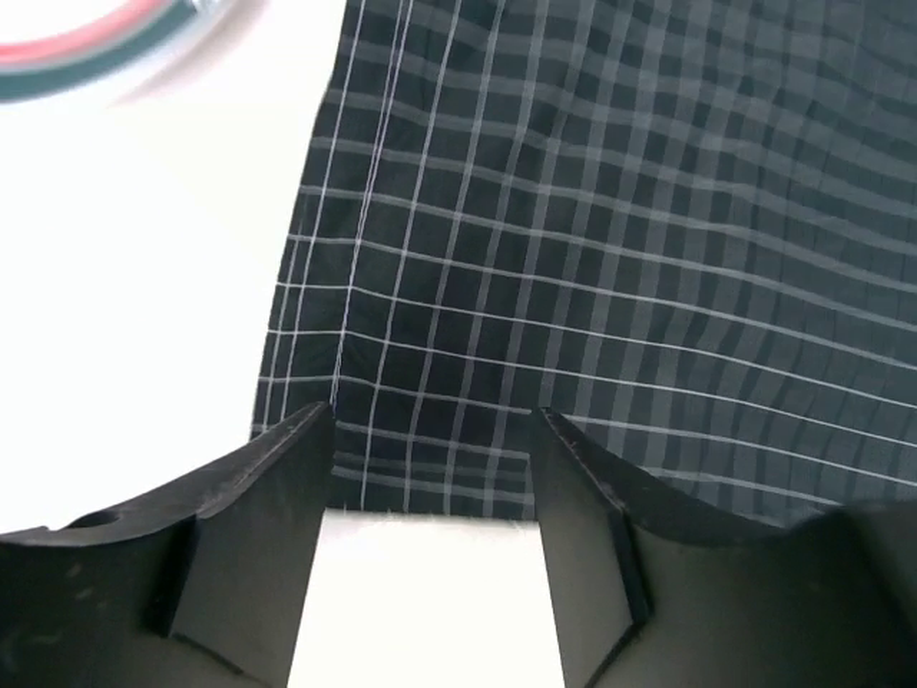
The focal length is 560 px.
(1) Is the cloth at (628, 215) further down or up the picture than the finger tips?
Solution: up
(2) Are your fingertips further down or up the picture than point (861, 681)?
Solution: up
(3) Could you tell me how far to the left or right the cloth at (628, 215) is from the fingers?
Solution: right by 75 mm
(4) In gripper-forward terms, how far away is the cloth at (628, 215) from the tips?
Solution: 102 mm
